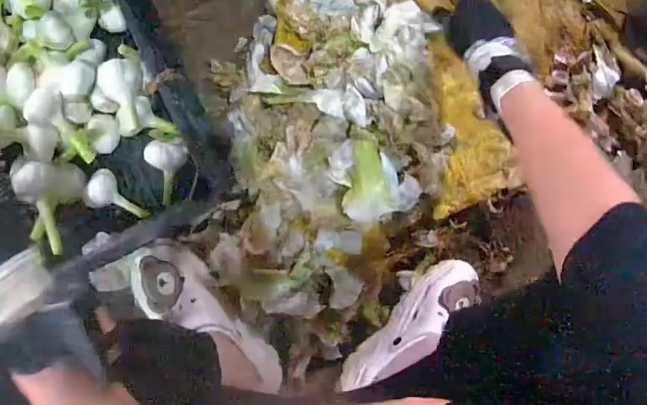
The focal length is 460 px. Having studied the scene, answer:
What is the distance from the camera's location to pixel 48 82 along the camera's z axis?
0.457 meters

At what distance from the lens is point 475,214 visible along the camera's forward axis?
2.294 feet

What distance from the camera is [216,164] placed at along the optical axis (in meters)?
0.591

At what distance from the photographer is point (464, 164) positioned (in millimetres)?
671

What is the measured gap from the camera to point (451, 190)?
2.197 ft

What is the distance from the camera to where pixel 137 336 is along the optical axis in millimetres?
467

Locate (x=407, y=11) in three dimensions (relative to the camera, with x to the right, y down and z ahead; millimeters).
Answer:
(128, -268, 608)

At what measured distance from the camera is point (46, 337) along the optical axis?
0.777ft

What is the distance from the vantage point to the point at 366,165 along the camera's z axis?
0.550m

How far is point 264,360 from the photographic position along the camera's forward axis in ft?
1.964
